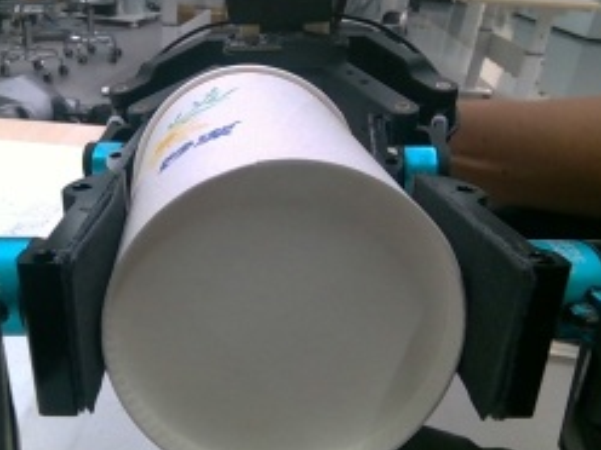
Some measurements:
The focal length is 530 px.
> Looking at this photo, what's the depth of the cup seen at (277,315)?
As far as I can tell, the cup seen at (277,315) is 7.6 centimeters from the camera.
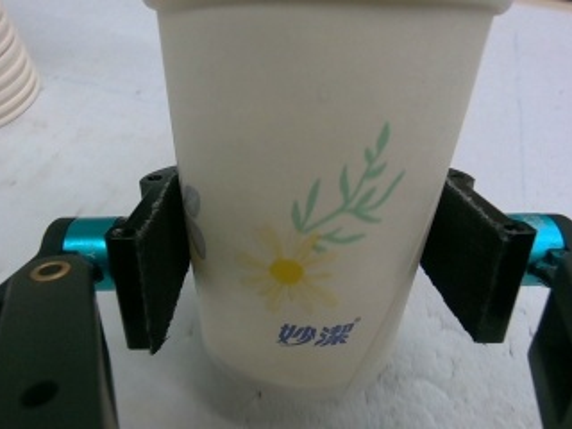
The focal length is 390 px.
> Looking at this photo, what's the depth of the thin paper cup seen at (322,179)?
As far as I can tell, the thin paper cup seen at (322,179) is 6.0 centimeters from the camera.
